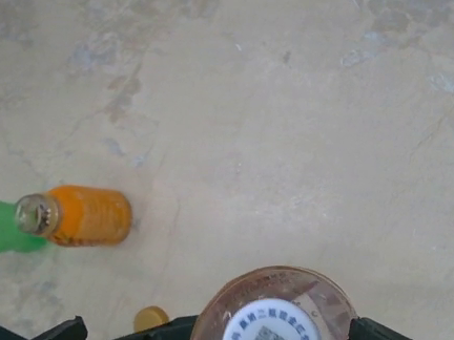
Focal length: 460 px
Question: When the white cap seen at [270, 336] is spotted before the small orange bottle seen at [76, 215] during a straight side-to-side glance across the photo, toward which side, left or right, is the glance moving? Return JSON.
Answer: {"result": "left"}

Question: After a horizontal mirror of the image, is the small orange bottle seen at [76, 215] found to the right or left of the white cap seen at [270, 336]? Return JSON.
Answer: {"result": "right"}

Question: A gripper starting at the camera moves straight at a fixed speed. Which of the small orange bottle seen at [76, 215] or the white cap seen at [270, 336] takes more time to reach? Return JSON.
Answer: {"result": "the small orange bottle"}

